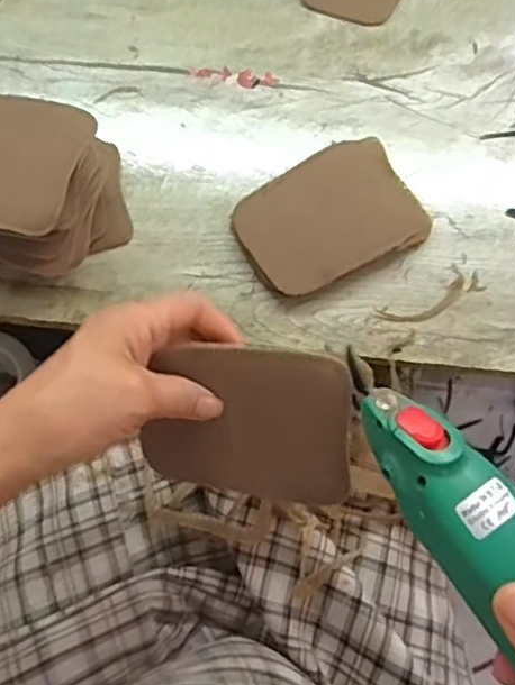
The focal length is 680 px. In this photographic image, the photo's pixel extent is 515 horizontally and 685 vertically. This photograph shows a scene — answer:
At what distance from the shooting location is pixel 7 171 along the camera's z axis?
1.316 feet

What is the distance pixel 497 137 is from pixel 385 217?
0.411 feet

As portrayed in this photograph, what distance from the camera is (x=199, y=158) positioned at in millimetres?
497

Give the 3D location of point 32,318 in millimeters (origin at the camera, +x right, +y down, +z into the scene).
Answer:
(-154, -17, 462)

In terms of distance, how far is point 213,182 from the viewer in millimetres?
491

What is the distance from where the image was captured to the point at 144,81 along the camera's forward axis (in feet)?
1.710

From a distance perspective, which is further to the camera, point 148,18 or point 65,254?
point 148,18

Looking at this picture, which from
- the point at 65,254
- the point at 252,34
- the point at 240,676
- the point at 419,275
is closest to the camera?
the point at 240,676

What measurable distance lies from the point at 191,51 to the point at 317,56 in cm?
10.3

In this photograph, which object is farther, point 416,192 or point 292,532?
point 416,192

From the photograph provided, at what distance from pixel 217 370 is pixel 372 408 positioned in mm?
84

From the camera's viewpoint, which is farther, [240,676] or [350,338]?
[350,338]

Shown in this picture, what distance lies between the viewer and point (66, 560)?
448mm

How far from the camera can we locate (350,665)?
44.4 cm

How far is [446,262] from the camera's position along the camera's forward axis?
0.476 meters

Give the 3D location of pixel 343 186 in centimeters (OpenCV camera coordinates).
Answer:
(6.1, -11.0, 47.0)

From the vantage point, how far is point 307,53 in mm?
529

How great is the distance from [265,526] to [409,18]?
0.416 metres

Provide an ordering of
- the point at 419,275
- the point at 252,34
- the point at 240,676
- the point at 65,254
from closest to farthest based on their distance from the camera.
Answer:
the point at 240,676 → the point at 65,254 → the point at 419,275 → the point at 252,34

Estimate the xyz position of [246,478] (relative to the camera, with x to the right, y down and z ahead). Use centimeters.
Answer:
(-0.6, 7.3, 37.1)

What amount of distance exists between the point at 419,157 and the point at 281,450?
0.265 meters

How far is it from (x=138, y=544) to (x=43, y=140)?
0.271m

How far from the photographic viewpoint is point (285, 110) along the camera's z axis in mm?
511
